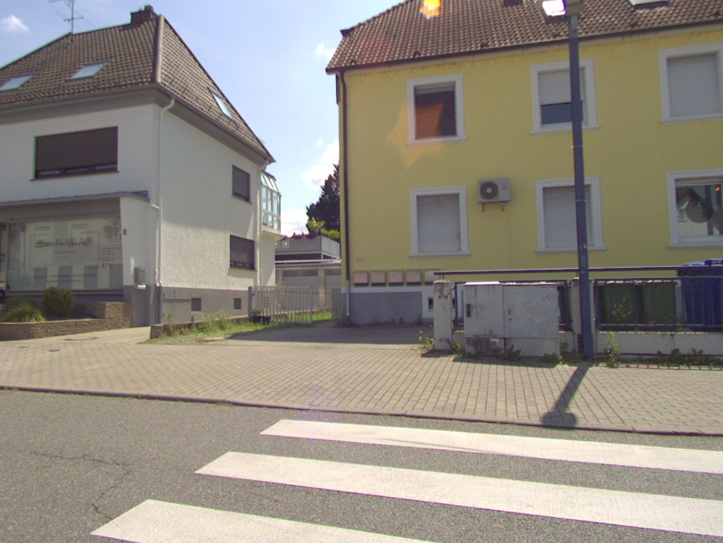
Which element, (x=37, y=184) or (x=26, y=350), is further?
(x=37, y=184)

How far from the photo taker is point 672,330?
9.34 meters

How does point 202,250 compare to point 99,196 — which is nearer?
point 99,196

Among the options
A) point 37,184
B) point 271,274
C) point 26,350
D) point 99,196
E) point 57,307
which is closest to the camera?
point 26,350

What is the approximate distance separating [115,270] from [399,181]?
8973mm

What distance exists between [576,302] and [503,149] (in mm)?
6861

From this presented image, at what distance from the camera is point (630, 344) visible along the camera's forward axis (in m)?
8.89

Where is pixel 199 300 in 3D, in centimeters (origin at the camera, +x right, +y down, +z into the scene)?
(-594, 102, 1955)

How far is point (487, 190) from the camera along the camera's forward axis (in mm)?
14380

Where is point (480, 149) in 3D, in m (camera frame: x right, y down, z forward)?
(3.14, -3.16, 14.96)

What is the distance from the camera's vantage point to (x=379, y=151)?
15416mm

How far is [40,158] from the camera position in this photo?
17.9 m

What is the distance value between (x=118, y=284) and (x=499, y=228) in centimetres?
1120

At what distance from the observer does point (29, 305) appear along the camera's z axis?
13.9 m

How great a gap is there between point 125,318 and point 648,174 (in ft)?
47.5

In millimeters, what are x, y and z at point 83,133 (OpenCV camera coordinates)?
(-9428, -4528, 17568)

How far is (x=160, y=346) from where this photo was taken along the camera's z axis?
33.9ft

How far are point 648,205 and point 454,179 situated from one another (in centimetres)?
462

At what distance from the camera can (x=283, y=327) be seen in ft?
51.5

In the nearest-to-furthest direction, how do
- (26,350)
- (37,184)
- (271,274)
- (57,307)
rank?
1. (26,350)
2. (57,307)
3. (37,184)
4. (271,274)

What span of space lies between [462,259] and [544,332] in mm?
6239

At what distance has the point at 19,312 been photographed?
41.1ft

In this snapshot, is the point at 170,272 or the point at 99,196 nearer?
the point at 99,196
